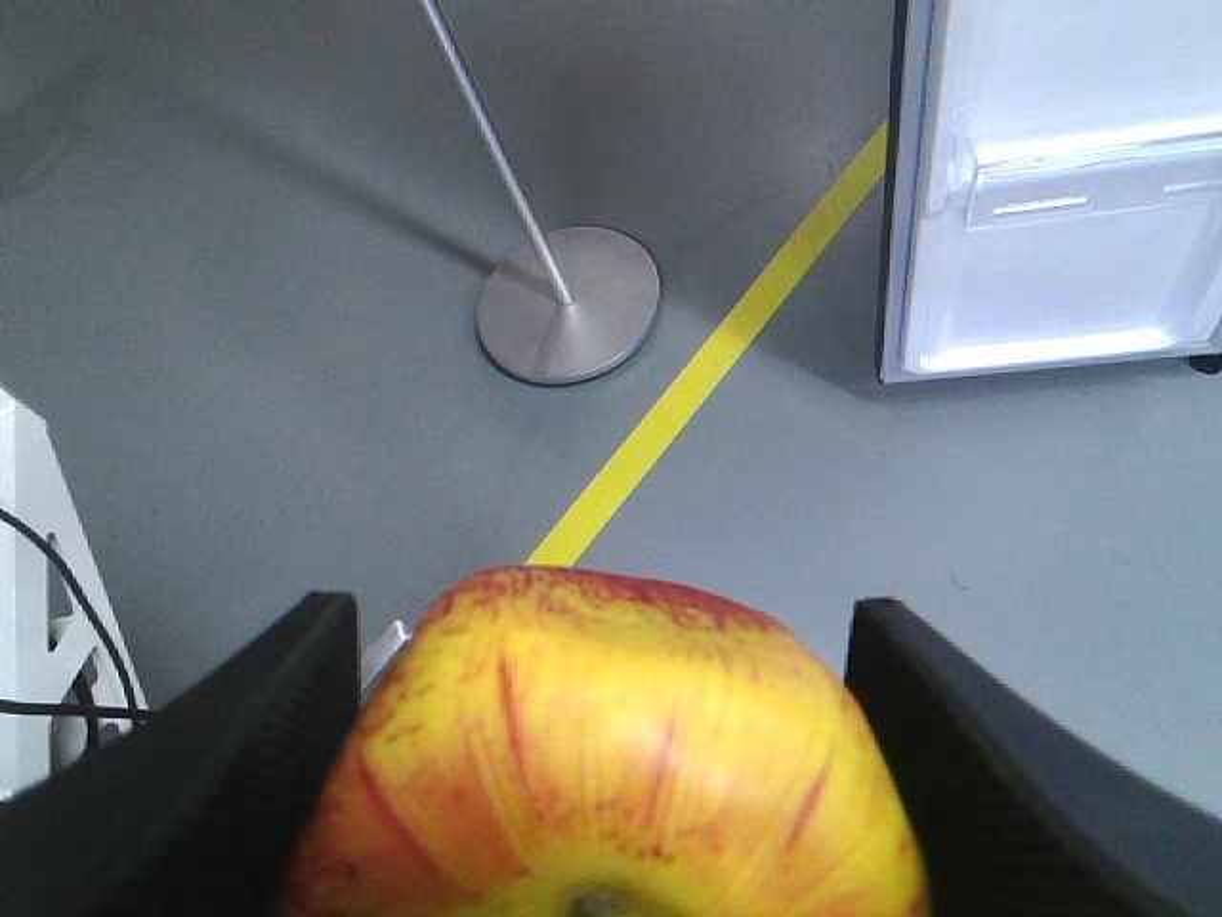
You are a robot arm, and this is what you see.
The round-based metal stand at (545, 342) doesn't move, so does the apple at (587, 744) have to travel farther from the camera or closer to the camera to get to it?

farther

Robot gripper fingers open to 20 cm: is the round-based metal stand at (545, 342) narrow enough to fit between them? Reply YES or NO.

NO

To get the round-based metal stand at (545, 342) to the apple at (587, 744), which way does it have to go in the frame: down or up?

down

